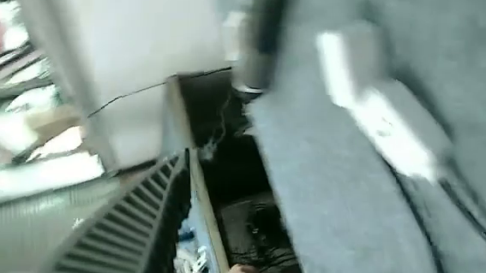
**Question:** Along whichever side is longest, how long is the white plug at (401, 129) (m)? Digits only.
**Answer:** 0.061

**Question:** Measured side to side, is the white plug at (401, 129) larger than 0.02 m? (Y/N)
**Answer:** Y.

